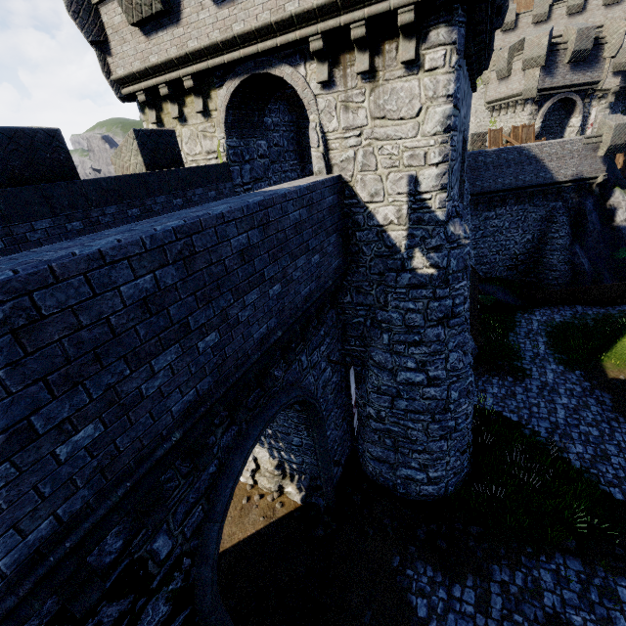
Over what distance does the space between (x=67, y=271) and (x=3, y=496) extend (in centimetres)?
196

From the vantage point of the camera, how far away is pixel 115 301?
3.31 metres

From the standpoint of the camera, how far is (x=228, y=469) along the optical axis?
591 centimetres

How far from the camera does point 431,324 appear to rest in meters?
9.14

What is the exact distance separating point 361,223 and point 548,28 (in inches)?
986

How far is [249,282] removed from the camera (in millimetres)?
5340

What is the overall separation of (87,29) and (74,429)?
11649 mm

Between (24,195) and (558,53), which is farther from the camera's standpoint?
(558,53)

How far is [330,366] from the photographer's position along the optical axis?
10422 millimetres

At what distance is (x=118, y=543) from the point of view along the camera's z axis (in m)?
4.14

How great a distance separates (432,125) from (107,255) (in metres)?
7.31

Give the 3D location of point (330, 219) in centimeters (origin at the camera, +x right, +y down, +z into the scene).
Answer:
(44, -242, 811)

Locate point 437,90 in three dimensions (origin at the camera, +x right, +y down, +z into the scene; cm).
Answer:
(274, -488, 687)

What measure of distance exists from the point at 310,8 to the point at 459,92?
3.71 meters

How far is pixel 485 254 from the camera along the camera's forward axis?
78.2 ft

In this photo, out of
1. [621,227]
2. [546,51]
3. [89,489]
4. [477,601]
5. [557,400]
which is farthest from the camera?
[621,227]

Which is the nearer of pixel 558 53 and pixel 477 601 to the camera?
pixel 477 601

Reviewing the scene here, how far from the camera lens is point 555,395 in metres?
14.8

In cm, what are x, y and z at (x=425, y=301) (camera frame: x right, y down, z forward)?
(323, -32, 895)

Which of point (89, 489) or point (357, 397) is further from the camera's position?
point (357, 397)

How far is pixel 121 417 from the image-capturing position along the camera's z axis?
3494mm

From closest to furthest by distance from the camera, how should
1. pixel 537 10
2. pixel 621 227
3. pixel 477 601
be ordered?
pixel 477 601 < pixel 621 227 < pixel 537 10

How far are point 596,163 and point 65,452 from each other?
99.7ft
